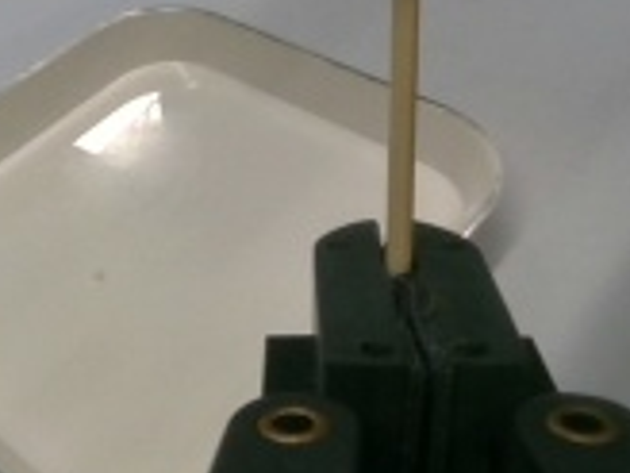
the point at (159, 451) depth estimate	19.1 centimeters
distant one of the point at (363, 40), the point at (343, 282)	the point at (363, 40)
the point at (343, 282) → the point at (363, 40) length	21.6 centimeters
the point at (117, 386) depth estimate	20.3 centimeters
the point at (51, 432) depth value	19.6 centimeters
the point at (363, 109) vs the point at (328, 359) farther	the point at (363, 109)
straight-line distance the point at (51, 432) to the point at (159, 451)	2.7 centimeters
